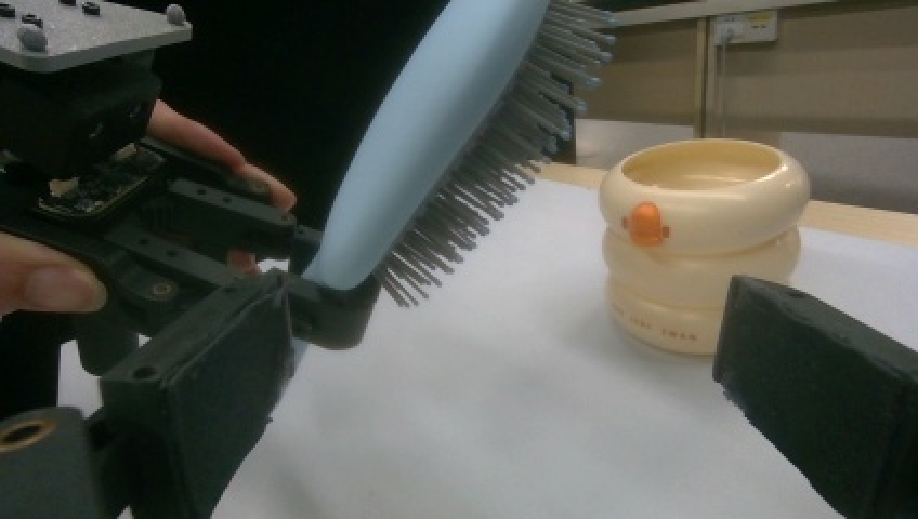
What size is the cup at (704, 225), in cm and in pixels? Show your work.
Actual span ~ 13.0 cm
Edge pixels: (704, 139), (704, 353)
Span in pixels = 353 - 139 = 214 px
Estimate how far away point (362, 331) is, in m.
0.177
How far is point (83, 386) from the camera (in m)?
0.365
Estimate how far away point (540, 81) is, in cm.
12.7
